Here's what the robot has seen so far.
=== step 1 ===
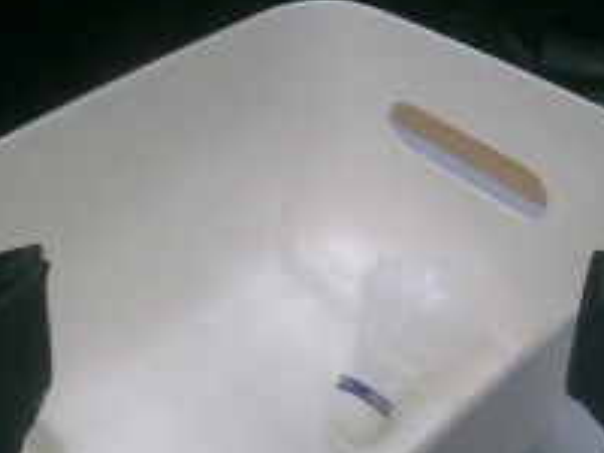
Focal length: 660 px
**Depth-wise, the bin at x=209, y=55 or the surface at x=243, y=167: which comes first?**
The bin at x=209, y=55

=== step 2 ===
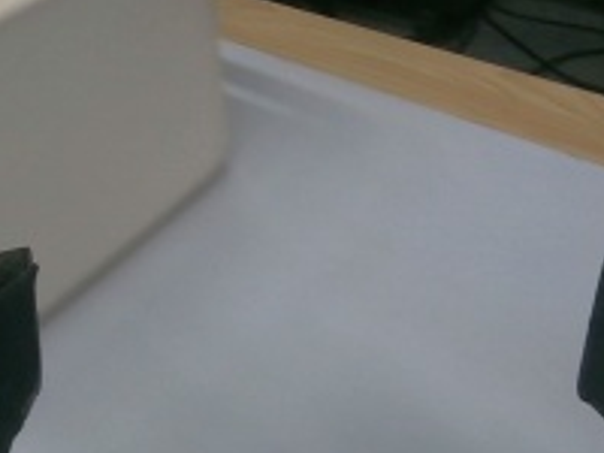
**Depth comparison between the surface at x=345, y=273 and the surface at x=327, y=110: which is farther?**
The surface at x=327, y=110

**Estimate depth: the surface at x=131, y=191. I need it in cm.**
30.9 cm

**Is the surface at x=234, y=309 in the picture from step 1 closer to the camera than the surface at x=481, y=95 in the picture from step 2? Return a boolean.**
True

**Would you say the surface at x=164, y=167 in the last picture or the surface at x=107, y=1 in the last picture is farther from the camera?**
The surface at x=164, y=167 in the last picture

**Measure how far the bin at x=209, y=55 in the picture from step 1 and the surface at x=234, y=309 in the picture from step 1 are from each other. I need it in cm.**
13.8 cm

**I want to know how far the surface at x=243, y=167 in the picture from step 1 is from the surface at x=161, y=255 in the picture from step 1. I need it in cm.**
6.0 cm

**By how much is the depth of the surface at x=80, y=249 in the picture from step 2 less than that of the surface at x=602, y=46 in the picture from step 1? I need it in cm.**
126.9 cm

